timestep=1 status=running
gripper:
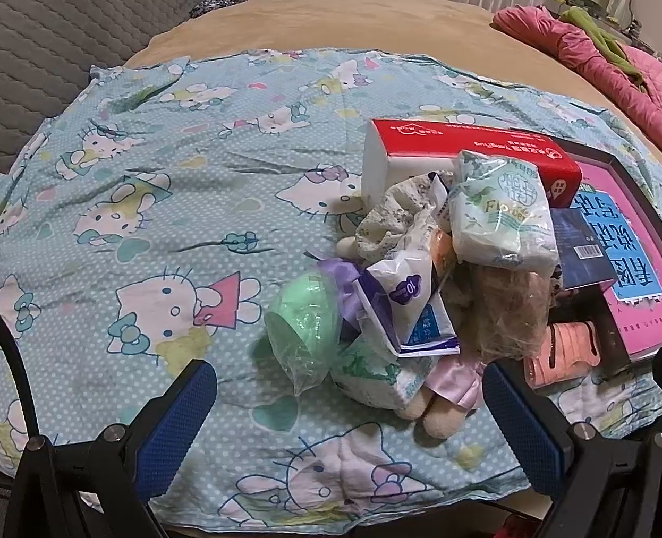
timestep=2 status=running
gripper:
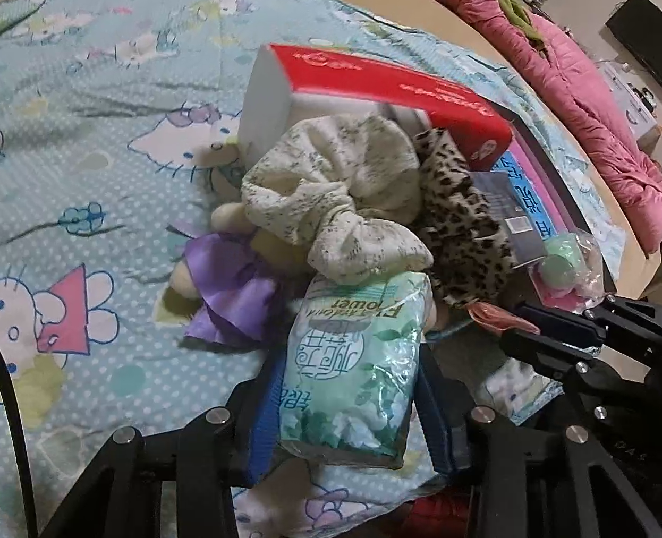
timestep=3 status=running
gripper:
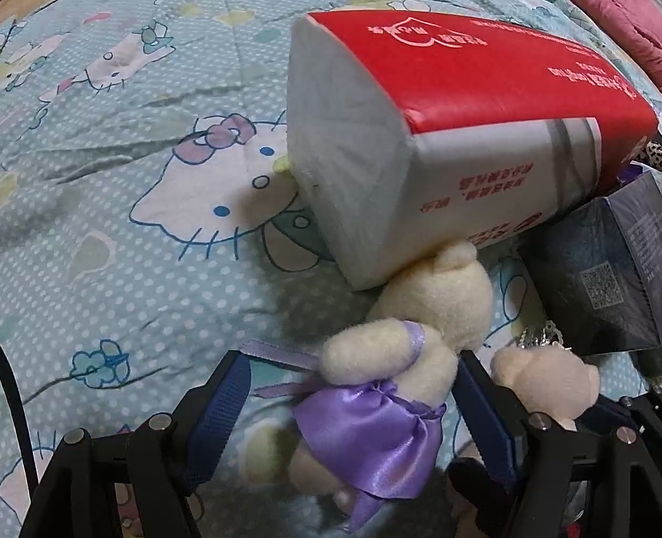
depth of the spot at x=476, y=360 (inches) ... 3.9
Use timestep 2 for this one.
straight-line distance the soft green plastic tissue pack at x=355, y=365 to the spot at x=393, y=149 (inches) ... 4.1
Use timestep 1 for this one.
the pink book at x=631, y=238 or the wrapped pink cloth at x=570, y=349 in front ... wrapped pink cloth
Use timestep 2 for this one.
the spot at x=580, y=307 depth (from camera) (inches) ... 10.9
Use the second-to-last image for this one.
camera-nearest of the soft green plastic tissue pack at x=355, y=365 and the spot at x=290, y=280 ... soft green plastic tissue pack at x=355, y=365
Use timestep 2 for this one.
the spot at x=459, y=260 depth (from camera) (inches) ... 6.5
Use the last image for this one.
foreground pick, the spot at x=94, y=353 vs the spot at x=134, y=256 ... spot at x=94, y=353
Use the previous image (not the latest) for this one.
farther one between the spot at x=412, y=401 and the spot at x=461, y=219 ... spot at x=461, y=219
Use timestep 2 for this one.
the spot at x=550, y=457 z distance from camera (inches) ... 2.3
